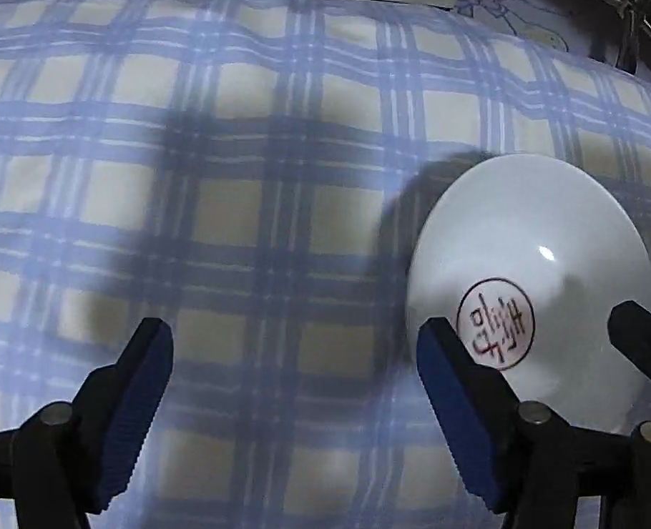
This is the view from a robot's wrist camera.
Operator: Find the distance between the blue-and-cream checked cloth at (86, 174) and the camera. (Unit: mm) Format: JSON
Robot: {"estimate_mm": 171}
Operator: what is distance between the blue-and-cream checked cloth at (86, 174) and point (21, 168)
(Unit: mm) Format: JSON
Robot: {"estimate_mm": 38}
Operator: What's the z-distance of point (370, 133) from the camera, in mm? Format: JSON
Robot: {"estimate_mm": 190}
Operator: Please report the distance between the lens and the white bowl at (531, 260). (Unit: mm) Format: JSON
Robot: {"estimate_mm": 191}
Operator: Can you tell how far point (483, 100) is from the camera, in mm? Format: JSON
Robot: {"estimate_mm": 202}
